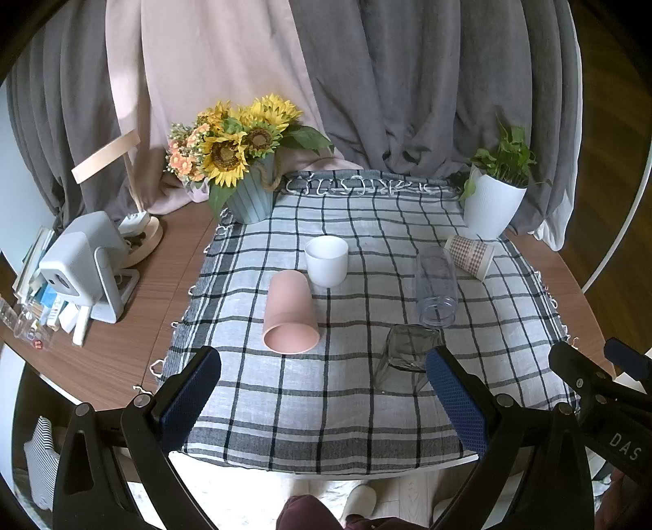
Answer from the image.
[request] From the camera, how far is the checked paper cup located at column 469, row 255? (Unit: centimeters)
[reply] Approx. 39.9 centimeters
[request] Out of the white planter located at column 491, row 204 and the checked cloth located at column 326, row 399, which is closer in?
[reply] The checked cloth
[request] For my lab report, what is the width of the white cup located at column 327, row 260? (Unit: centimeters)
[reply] Approx. 6.5 centimeters
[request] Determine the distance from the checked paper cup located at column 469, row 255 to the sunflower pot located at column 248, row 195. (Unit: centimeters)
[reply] Approx. 45.1 centimeters
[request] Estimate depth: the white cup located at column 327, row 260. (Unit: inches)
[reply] Approx. 14.6 inches
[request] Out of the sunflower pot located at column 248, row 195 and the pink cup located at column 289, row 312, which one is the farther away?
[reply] The sunflower pot
